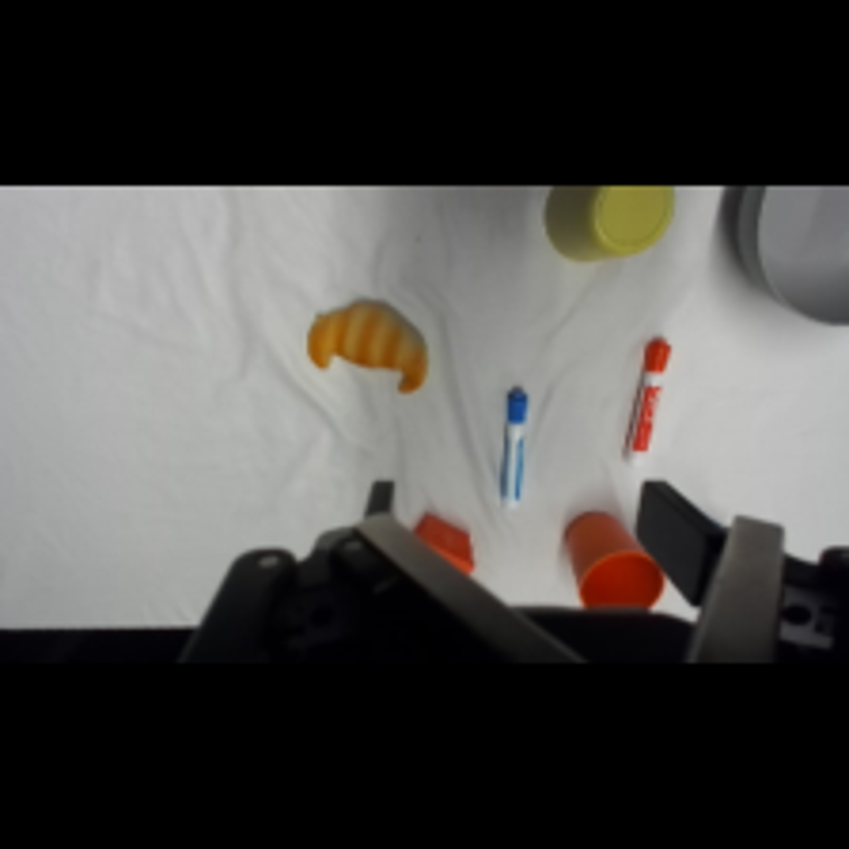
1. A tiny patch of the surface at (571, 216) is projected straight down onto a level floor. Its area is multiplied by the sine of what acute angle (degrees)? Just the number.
6
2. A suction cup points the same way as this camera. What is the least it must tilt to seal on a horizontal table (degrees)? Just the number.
22
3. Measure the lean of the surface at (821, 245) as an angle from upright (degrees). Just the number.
88
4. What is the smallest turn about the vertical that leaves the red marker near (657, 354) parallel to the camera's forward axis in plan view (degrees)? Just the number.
3
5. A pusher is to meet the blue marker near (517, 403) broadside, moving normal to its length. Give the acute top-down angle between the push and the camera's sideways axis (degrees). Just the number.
2
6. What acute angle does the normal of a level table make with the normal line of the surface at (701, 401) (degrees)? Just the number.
0
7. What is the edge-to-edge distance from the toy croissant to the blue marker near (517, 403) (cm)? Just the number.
8
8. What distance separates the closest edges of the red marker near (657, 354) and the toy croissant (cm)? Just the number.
21
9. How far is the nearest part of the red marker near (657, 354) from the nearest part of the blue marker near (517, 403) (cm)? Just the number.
10
